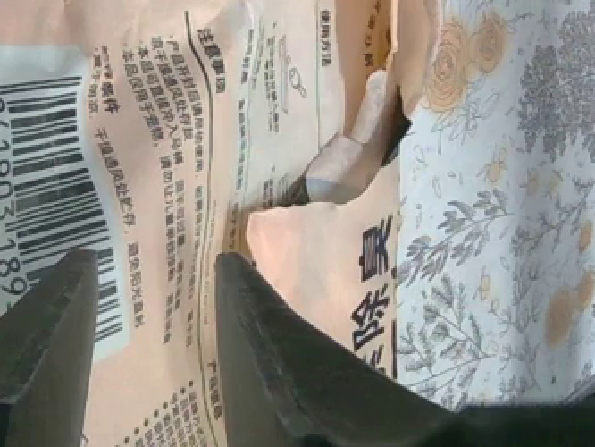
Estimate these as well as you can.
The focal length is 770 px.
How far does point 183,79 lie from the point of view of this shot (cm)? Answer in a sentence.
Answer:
Point 183,79 has a depth from the camera of 18.5 centimetres.
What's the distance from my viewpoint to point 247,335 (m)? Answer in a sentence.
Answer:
Relative to the camera, point 247,335 sits at a depth of 0.100 metres.
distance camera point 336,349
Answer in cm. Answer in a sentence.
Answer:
In camera coordinates, point 336,349 has a depth of 9.9 centimetres.
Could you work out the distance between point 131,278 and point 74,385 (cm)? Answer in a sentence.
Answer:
Between point 131,278 and point 74,385, the distance is 7.4 centimetres.
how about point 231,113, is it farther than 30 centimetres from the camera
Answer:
nope
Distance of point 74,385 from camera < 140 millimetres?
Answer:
yep
